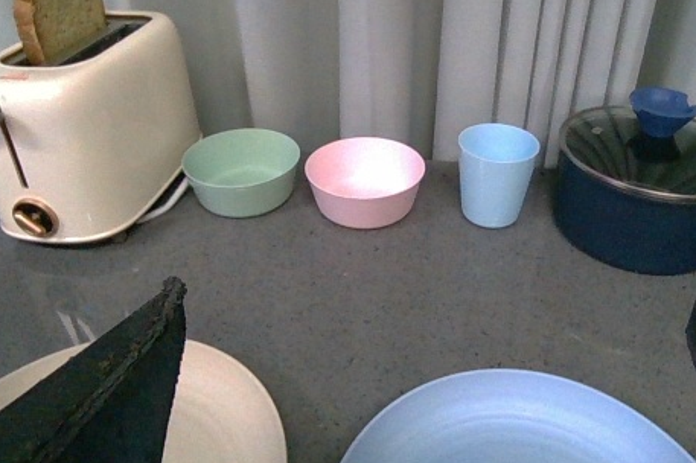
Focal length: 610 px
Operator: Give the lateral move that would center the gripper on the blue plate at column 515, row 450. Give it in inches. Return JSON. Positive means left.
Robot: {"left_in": -2.9}
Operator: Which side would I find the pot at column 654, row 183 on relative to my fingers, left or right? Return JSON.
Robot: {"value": "right"}
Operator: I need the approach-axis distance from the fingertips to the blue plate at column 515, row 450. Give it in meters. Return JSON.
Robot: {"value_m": 0.161}
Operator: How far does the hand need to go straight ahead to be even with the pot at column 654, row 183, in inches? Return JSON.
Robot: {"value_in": 13.6}
